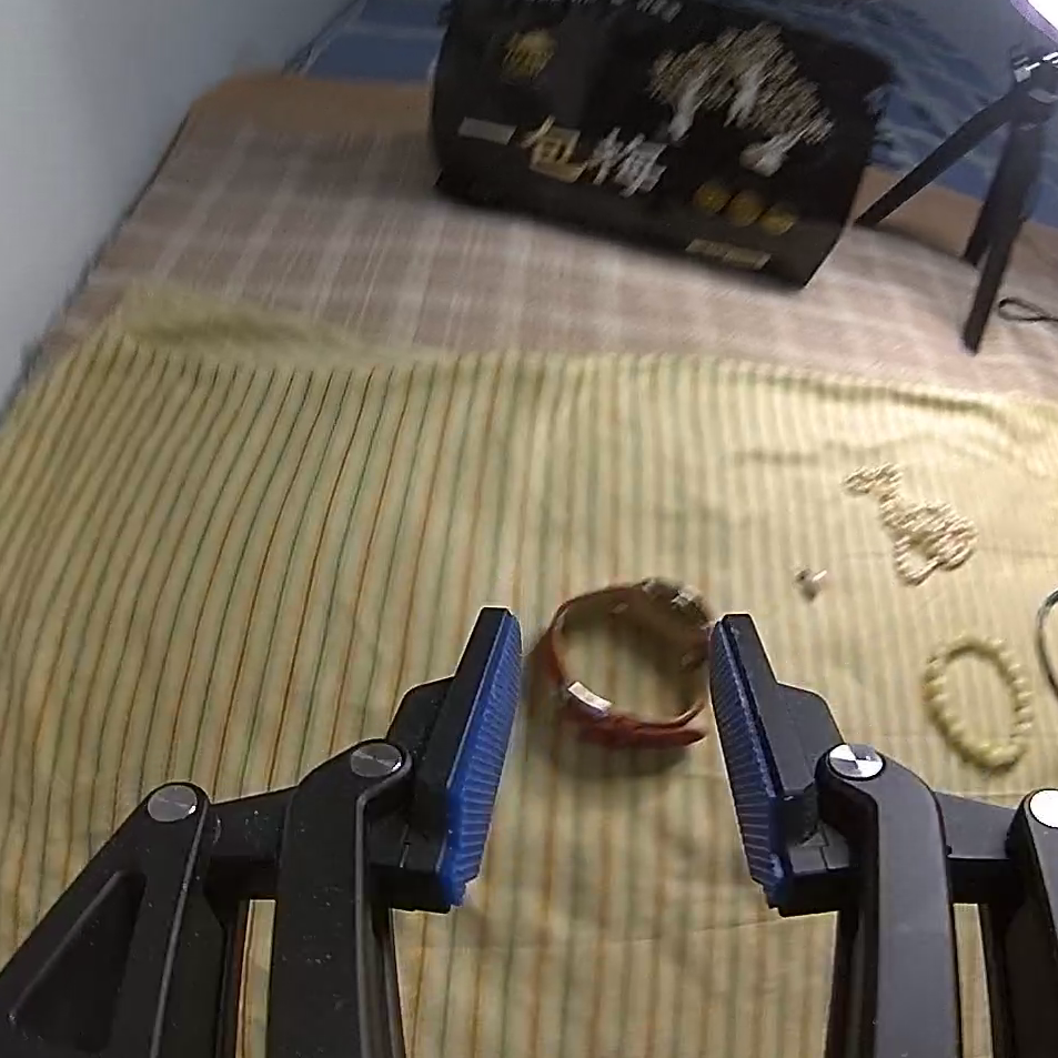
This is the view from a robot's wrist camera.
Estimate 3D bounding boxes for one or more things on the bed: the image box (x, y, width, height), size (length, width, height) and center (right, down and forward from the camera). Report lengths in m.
1. brown leather wristwatch: [534, 578, 178, 170]; [0.058, 0.057, 0.020]; [0.033, 0.047, 0.227] m

